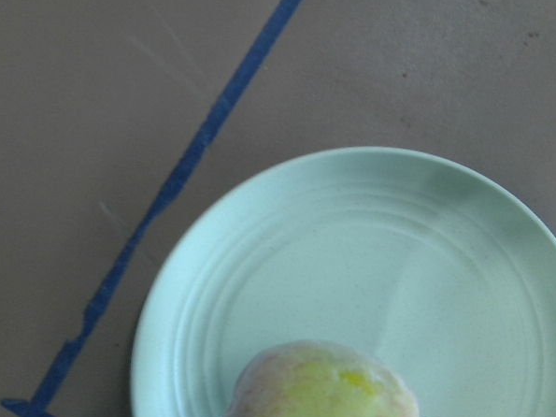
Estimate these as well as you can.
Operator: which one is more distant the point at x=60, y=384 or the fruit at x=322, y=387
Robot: the point at x=60, y=384
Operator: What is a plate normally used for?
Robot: A plate is normally used for holding or serving food.
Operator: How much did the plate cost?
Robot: The photo doesn't show a price, so I can't tell what it cost.
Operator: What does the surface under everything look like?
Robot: It is a flat, brownish-grey surface with an uneven blue line running across it.
